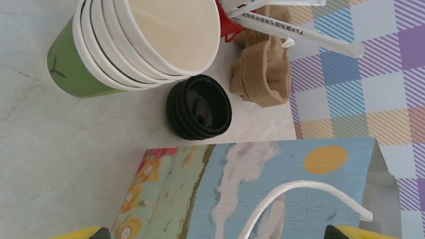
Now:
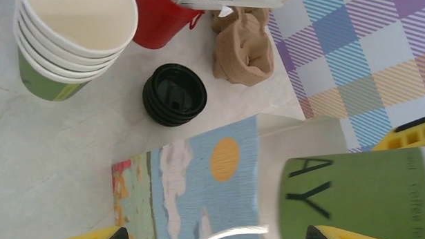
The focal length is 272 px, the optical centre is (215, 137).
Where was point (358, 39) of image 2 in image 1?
[360, 78]
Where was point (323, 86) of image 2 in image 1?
[318, 115]
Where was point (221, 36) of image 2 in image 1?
[247, 53]
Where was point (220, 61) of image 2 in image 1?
[242, 78]
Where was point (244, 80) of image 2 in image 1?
[261, 101]
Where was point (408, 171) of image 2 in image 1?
out of view
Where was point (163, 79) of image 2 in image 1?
[192, 89]
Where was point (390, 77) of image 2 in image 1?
[382, 120]
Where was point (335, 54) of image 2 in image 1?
[336, 88]
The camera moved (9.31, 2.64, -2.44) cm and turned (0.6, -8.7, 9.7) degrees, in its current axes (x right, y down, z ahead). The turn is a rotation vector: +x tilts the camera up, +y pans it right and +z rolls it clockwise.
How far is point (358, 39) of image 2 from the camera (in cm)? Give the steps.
Match in image 1: (360, 78)
Lens distortion: small
Corrected for the turn = (360, 78) rotated by (-0.6, 8.7, -9.7) degrees = (404, 46)
Disparity in x = 404 - 358 = 46 px
Pixels from centre = 404 - 215 = 189 px
Depth = (focal length * move right - pixels from centre * move ahead) / disparity = (272 * 9.31 - 189 * (-2.44)) / 46 = (2532.32 - (-461.16)) / 46 = 2993.48 / 46 = 65.1 cm
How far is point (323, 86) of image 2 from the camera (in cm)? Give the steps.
Match in image 1: (318, 115)
Lens distortion: small
Corrected for the turn = (318, 115) rotated by (-0.6, 8.7, -9.7) degrees = (363, 94)
Disparity in x = 363 - 323 = 40 px
Pixels from centre = 363 - 215 = 148 px
Depth = (focal length * move right - pixels from centre * move ahead) / disparity = (272 * 9.31 - 148 * (-2.44)) / 40 = (2532.32 - (-361.12)) / 40 = 2893.44 / 40 = 72.3 cm
